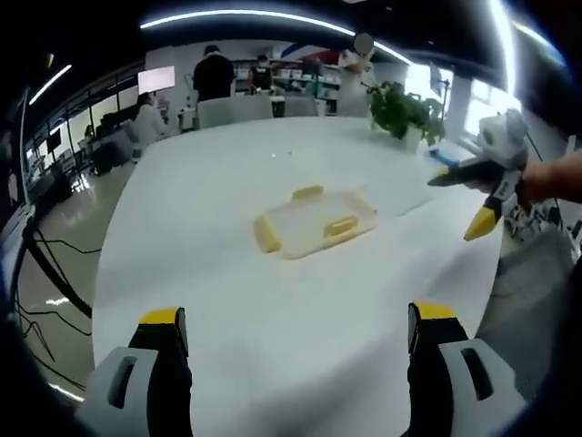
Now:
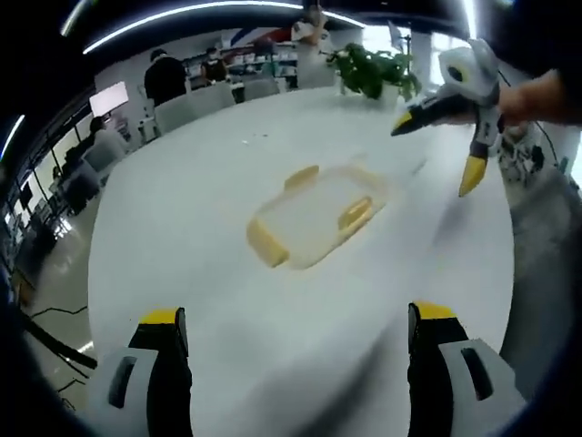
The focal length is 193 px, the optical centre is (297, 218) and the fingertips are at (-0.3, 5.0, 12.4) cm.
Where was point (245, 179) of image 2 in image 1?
[264, 184]
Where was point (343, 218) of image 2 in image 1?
[328, 229]
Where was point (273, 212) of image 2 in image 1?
[277, 213]
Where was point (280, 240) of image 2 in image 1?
[277, 235]
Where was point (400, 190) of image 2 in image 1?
[390, 221]
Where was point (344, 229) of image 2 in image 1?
[328, 238]
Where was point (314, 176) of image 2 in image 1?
[318, 194]
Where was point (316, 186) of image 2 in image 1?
[319, 202]
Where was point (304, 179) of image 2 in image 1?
[309, 195]
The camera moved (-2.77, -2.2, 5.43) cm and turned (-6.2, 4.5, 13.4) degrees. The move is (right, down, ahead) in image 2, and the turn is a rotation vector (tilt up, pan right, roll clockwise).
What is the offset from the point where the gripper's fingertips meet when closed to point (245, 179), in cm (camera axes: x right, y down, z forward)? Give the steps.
Match in image 1: (264, 184)
Lens distortion: small
Corrected for the turn = (264, 184) rotated by (6.2, -4.5, -13.4) degrees = (237, 172)
Shift in x = 237 - 245 = -8 px, too small to triangulate
Depth ≈ 31.9 cm
Right of the camera ≈ -8.8 cm
Down from the camera ≈ -6.6 cm
From the fingertips = (right, down, depth) - fingertips = (-8.8, -6.6, 31.9) - (-0.3, 5.0, 12.4) = (-8.5, -11.6, 19.5) cm
If I closed now, would that point be between the fingertips? no
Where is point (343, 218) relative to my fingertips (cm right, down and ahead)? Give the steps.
Match in image 1: (328, 229)
Lens distortion: small
Corrected for the turn = (328, 229) rotated by (6.2, -4.5, -13.4) degrees = (312, 203)
Shift in x = 312 - 343 = -31 px
Pixels from centre = 312 - 297 = 15 px
Depth = (focal length × move right - pixels from centre × move ahead) / shift = (193 × (-2.77) - 15 × 5.43) / (-31) = (-534.61 - 81.45) / (-31) = -616.06 / (-31) = 19.9 cm
Right of the camera = (x - centre x) × depth / focal length = (343 - 297) × 19.9 / 193 = 4.7 cm
Down from the camera = (y - centre y) × depth / focal length = (218 - 218) × 19.9 / 193 = 0.0 cm
From the fingertips = (right, down, depth) - fingertips = (4.7, 0.0, 19.9) - (-0.3, 5.0, 12.4) = (5.0, -5.0, 7.5) cm
If I closed now, would that point be between the fingertips? no
